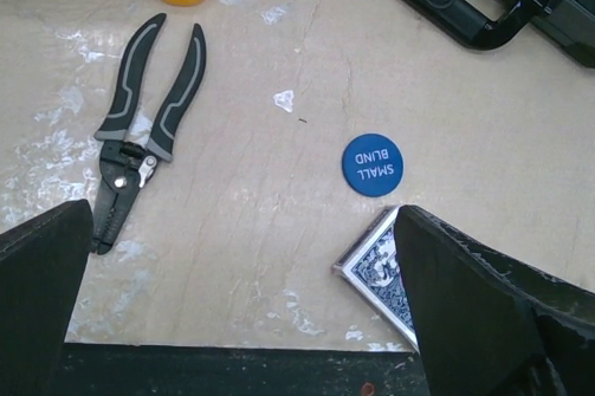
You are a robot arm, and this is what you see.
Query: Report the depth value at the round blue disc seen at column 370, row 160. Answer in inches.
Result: 15.5
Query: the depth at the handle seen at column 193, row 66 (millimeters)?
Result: 373
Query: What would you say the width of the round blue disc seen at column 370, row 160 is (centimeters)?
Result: 4.8
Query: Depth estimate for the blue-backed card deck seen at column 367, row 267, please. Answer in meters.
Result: 0.361
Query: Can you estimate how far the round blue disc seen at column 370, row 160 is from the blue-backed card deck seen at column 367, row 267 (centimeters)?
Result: 8.1
